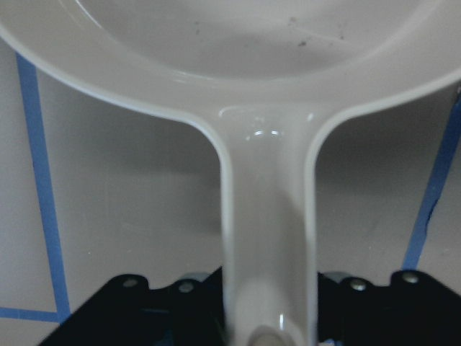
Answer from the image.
Q: Left/right offset of the beige dustpan at (267,217) with respect to the end effector? (in cm)
A: Right by 0.3 centimetres
Q: In this picture, how far from the camera is the beige dustpan at (267,217)?
[1] 15.2 centimetres
[2] 26.2 centimetres
A: 1
Q: in gripper-cam coordinates, is the beige dustpan at (267,217) an up move or a down move?
[1] down
[2] up
A: 2
